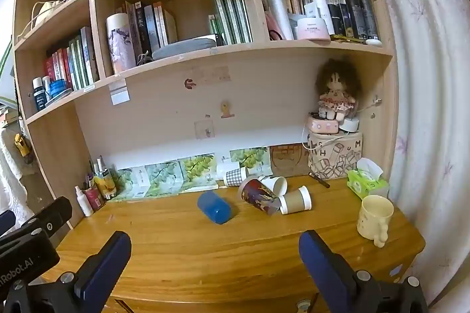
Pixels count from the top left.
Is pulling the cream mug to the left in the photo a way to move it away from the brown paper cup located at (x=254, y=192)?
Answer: No
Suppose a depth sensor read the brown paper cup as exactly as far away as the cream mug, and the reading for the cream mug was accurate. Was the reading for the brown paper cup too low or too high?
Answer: Too low
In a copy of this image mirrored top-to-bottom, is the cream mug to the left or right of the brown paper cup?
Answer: Right
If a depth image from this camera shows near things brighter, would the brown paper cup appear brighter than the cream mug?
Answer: No
